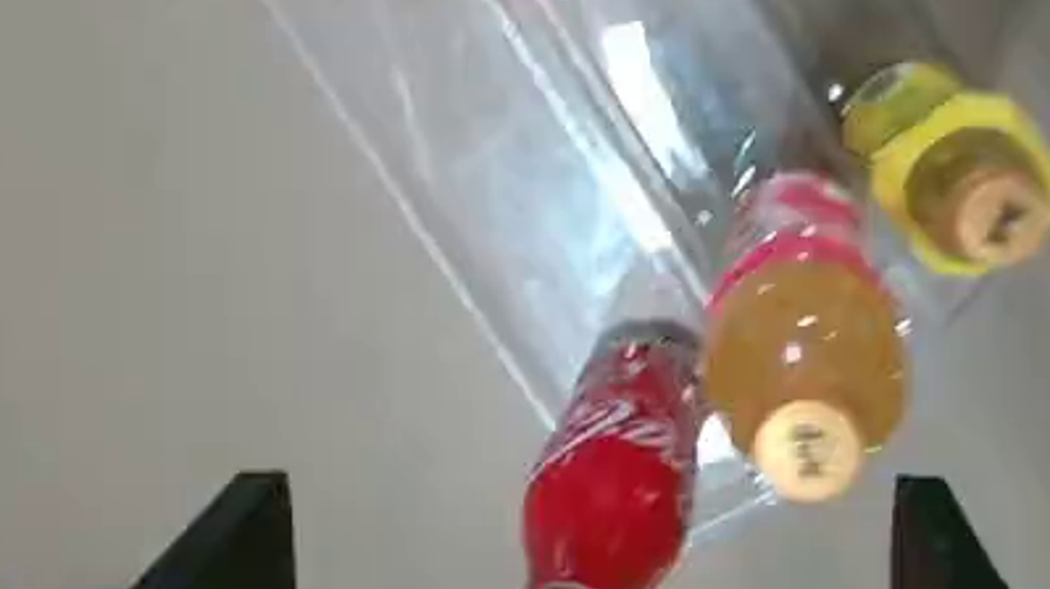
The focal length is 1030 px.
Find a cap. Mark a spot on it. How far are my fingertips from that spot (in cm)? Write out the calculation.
Where the fingertips would meet: pixel (600, 493), depth ≈ 15.6 cm
Cap: pixel (803, 450), depth ≈ 26.6 cm
Ahead = object depth - fingertip depth = 26.6 - 15.6 = 11.0 cm
Right of the fingertips ≈ 4.7 cm
Down from the fingertips ≈ 2.5 cm
Straight-line distance = √(ahead² + right² + down²) = √(11.0² + 4.7² + 2.5²) = 12.2 cm
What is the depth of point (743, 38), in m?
0.54
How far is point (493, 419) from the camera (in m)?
0.60
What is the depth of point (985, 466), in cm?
57.1
